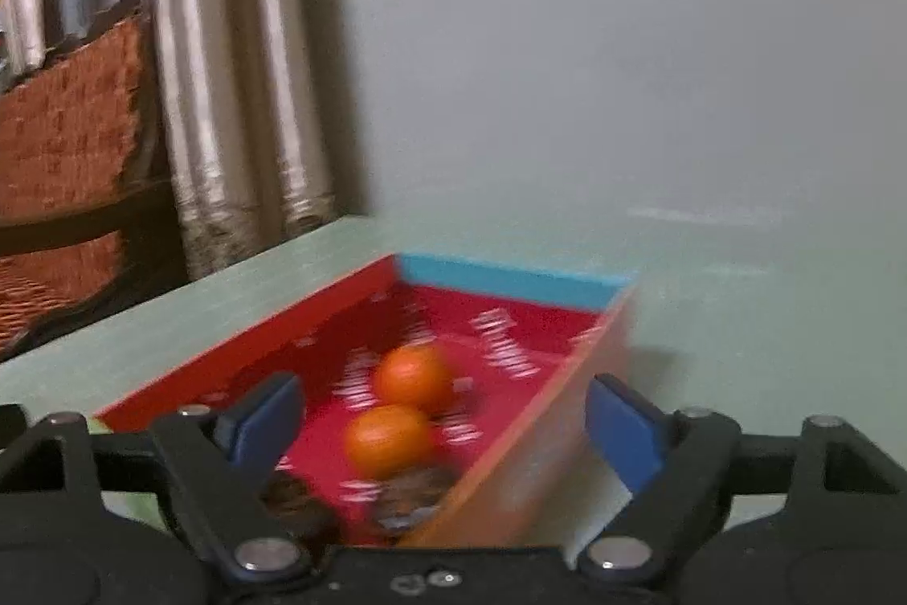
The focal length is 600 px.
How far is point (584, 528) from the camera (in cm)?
22.4
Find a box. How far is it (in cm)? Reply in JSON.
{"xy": [524, 339], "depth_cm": 36.4}
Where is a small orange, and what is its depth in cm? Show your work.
Pixel: (386, 440)
Edge pixels: (346, 456), (429, 423)
Size in the image = √((429 - 346)² + (456 - 423)²) = 89 px
Physical size ≈ 4.0 cm
Depth = focal length × physical size / size in the image = 600 × 4.0 / 89 = 27.0 cm
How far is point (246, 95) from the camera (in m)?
0.72
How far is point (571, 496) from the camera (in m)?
0.24
